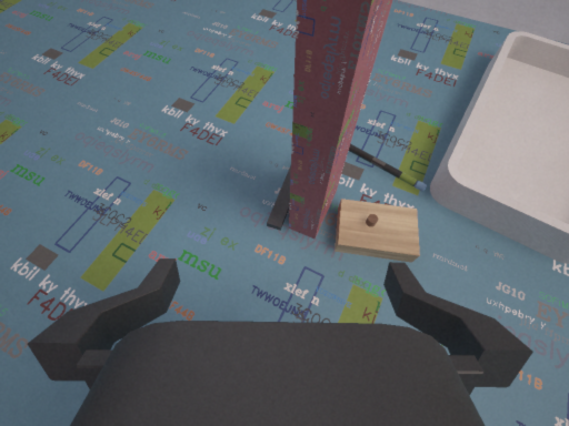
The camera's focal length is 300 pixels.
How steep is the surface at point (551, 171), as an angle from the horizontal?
0 degrees

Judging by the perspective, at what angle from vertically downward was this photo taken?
28 degrees

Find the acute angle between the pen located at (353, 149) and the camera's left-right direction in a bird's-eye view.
37 degrees

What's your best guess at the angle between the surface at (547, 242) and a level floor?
90 degrees

